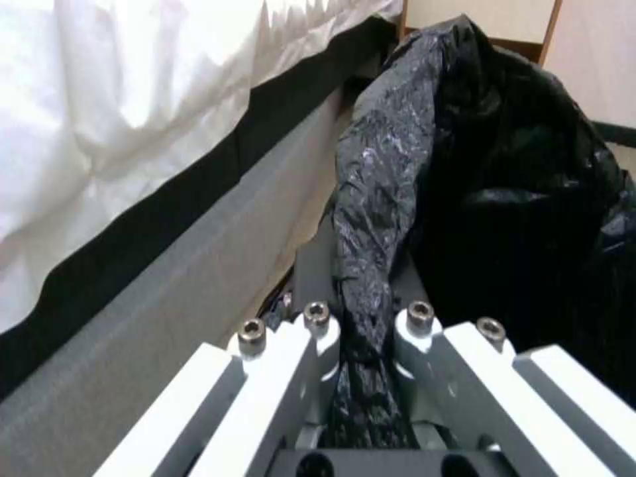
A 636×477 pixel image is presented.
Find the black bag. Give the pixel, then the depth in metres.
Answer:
[377,218], 0.108 metres

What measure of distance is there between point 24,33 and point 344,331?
262 mm

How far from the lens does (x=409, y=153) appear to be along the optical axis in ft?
0.383

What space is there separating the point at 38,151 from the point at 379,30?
1.040 meters

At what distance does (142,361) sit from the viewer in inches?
16.50

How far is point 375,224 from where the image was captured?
4.22 inches

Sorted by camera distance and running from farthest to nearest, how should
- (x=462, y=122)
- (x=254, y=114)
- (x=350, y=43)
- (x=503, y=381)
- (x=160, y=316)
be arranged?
1. (x=350, y=43)
2. (x=254, y=114)
3. (x=160, y=316)
4. (x=462, y=122)
5. (x=503, y=381)

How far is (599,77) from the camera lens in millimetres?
1043

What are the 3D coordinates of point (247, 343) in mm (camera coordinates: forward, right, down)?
(88, -19, 22)

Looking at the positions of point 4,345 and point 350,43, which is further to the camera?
point 350,43

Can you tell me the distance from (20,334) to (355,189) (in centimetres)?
36.3

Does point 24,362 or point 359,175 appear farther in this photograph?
point 24,362

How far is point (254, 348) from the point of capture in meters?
0.088

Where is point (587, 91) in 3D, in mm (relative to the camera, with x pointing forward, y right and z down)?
(1073, 910, -365)

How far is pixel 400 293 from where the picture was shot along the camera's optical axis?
0.331ft

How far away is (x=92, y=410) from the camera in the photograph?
37.1 centimetres

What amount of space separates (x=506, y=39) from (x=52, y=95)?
0.997 m

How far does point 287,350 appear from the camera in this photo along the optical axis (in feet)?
0.270
